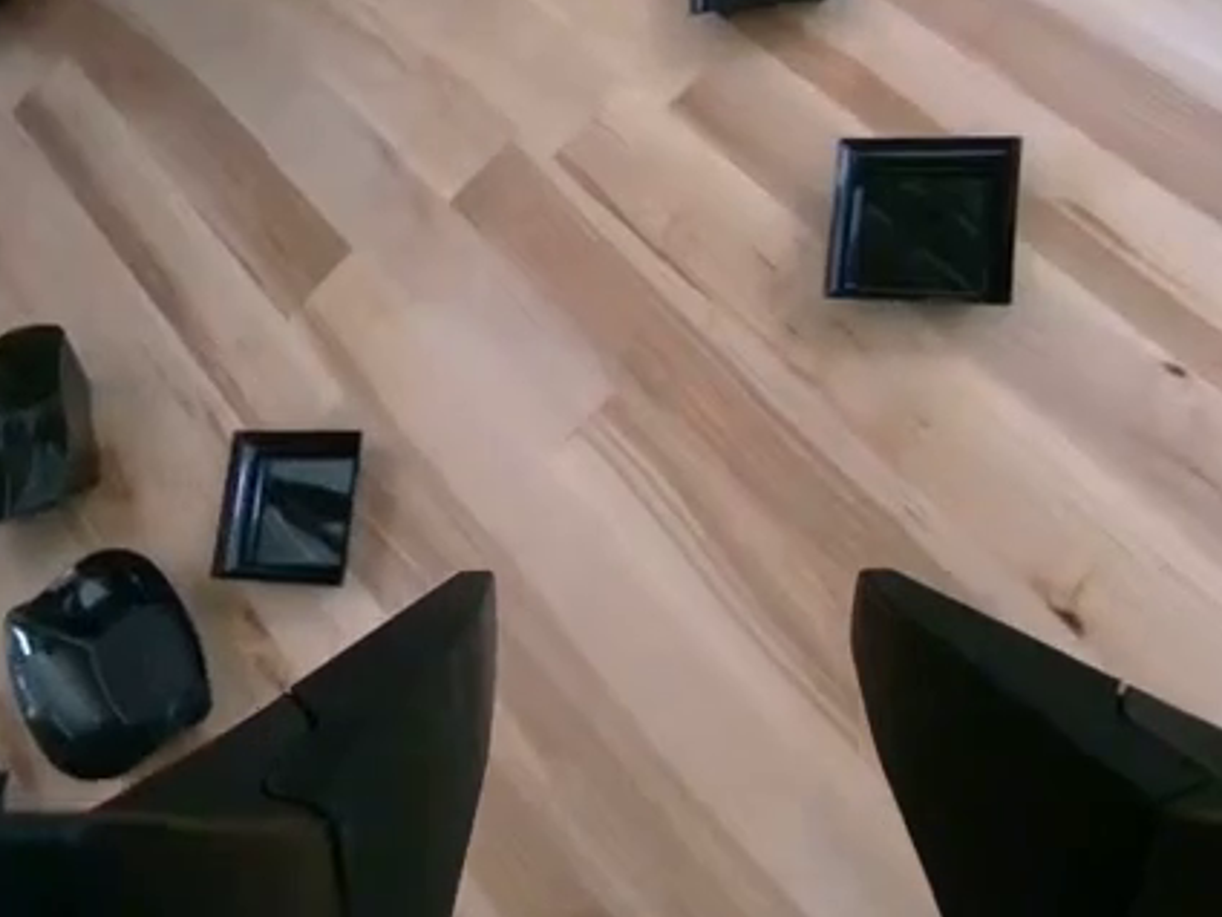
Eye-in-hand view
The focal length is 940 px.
[request] Quick check: width of the square black plate near (923, 209)? Measure in inches. Number only.
[reply] 2.4
